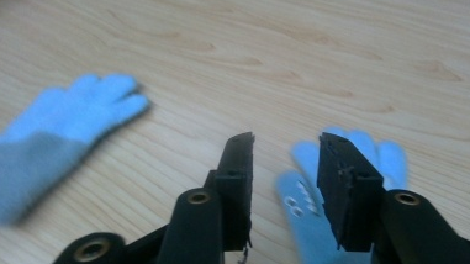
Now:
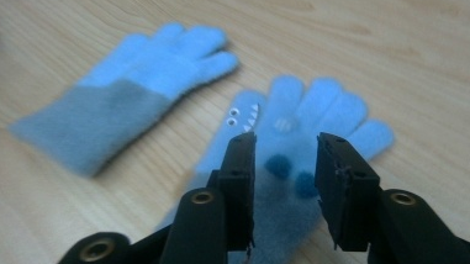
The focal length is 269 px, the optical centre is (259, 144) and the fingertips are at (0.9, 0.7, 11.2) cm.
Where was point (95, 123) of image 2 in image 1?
[12, 175]
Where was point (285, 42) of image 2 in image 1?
[191, 79]
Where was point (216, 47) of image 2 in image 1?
[127, 91]
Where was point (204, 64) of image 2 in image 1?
[116, 108]
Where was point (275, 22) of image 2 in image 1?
[182, 63]
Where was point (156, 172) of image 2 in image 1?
[80, 210]
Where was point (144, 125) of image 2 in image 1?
[64, 169]
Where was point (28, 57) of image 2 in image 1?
out of view
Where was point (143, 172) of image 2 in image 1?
[68, 212]
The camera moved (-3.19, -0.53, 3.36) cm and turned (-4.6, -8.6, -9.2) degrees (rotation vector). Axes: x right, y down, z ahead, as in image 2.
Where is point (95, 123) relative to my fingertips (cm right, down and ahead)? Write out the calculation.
Match in image 1: (12, 175)
Lens distortion: small, but the shift is too small to rely on once the turn is undone
Depth by eye ≈ 14.4 cm
Right of the camera = (x − centre x) × depth / focal length = (95 − 259) × 14.4 / 269 = -8.8 cm
Down from the camera = (y − centre y) × depth / focal length = (123 − 144) × 14.4 / 269 = -1.1 cm
From the fingertips = (right, down, depth) − fingertips = (-8.8, -1.1, 14.4) − (0.9, 0.7, 11.2) = (-9.7, -1.8, 3.2) cm
Would closing now pinch that exact spot? no
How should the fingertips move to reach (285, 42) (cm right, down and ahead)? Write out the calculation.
Match in image 1: (191, 79)
Lens distortion: small
Without the rotation = (191, 79) rotated by (4.6, 8.6, 9.2) degrees = (244, 51)
Parallax in x = 244 − 285 = -41 px
Pixels from centre = 244 − 259 = -15 px
Depth = (focal length × move right − pixels from centre × move ahead) / parallax = (269 × (-3.19) − (-15) × 3.36) / (-41) = (-858.11 − (-50.4)) / (-41) = -807.71 / (-41) = 19.7 cm
Right of the camera = (x − centre x) × depth / focal length = (285 − 259) × 19.7 / 269 = 1.9 cm
Down from the camera = (y − centre y) × depth / focal length = (42 − 144) × 19.7 / 269 = -7.5 cm
From the fingertips = (right, down, depth) − fingertips = (1.9, -7.5, 19.7) − (0.9, 0.7, 11.2) = (1.0, -8.2, 8.5) cm
Would closing now pinch that exact spot? no
